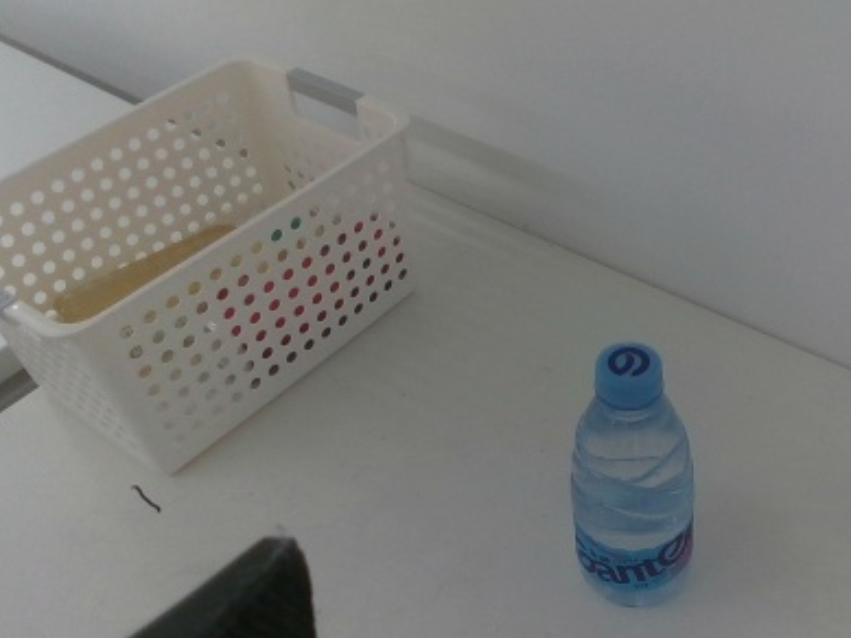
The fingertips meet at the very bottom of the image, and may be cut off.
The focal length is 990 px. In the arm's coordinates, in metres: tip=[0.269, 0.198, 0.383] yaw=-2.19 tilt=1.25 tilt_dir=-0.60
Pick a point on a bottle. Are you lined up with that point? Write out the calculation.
Bottle: at (631, 481)
Spot straight below the gripper: below the picture
Offset right in the picture ≈ 0.014 m
Offset up in the picture ≈ 0.256 m
Picture right, in the arm's axes = (cos(yaw), sin(yaw)) = (cos(-2.19), sin(-2.19)) = (-0.580, -0.814)
Picture up, in the arm's axes = (-sin(yaw), cos(yaw)) = (0.814, -0.580)
Move = offset right · picture right + offset up · picture up = 0.014 · (-0.580, -0.814) + 0.256 · (0.814, -0.580) = (0.200, -0.160) m
New position = tip + move = (0.269, 0.198) + (0.200, -0.160) = (0.469, 0.038) m
Length of the move = √(0.200² + (-0.160)²) = 0.256 m
Lined up (within 0.02 m)? 0.256 ≥ 0.02, so no
